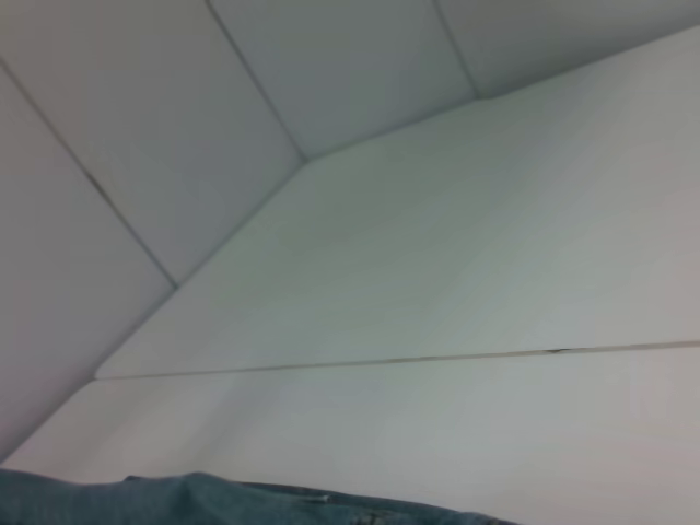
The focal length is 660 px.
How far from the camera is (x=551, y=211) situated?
62.9 cm

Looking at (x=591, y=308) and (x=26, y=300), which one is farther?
(x=26, y=300)

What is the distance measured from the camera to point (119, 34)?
1.011 meters

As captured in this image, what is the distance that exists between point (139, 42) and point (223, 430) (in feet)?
2.257

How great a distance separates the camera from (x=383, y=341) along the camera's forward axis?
0.592 metres

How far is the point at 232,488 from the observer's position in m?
0.514

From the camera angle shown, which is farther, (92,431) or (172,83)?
(172,83)

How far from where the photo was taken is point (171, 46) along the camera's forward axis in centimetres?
107.3

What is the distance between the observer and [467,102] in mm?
1049

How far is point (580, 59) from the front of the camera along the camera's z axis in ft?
3.013

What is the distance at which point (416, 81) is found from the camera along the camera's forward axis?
1067mm

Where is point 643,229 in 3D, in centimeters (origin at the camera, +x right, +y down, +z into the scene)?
(22.7, -2.9, 52.8)

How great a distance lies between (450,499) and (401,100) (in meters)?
0.813

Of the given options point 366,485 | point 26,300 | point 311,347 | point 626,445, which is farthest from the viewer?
point 26,300

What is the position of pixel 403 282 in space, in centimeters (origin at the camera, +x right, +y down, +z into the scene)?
(4.8, 1.7, 66.7)

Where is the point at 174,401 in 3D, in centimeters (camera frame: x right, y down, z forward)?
(-19.5, 14.7, 71.5)

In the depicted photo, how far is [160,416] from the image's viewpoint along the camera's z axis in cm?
70.4

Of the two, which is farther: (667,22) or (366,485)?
(667,22)

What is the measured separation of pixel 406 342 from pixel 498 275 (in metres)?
0.102

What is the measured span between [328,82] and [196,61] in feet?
0.728

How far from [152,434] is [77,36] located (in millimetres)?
611

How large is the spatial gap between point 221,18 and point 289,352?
715 millimetres

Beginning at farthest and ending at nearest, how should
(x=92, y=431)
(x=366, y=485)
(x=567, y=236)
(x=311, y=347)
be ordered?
(x=92, y=431)
(x=311, y=347)
(x=567, y=236)
(x=366, y=485)
